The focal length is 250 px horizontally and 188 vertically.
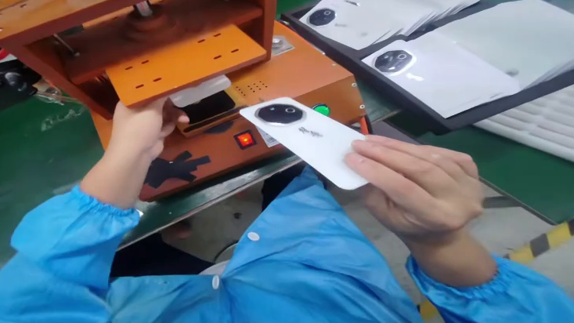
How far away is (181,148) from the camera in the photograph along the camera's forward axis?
0.318 meters

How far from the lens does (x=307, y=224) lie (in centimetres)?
54.9

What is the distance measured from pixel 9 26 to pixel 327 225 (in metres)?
0.615

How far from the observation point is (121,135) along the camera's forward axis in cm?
21.5

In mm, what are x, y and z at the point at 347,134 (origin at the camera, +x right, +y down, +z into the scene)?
(57, -39, 290)

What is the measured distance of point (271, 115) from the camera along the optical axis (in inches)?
11.88

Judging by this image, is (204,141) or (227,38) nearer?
(227,38)

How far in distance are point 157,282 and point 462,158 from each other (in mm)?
483

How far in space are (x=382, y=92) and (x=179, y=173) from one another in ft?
1.273

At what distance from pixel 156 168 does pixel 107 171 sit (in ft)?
0.339

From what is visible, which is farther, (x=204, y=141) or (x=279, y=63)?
(x=279, y=63)

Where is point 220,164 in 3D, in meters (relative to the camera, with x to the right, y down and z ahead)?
(-0.093, 0.007, 0.357)

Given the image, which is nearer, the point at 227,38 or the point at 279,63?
the point at 227,38

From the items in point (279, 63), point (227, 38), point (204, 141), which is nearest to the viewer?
point (227, 38)

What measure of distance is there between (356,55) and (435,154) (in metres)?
0.336

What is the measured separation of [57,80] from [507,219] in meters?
1.410

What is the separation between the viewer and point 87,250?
0.651 feet

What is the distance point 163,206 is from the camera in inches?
14.87

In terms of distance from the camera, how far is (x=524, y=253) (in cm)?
124.6

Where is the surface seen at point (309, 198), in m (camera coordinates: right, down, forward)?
(0.039, 0.101, 0.608)

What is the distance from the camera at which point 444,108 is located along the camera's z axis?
1.522ft

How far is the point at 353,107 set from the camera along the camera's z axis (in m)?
0.411

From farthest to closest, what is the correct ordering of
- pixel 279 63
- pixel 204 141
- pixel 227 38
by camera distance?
pixel 279 63 → pixel 204 141 → pixel 227 38
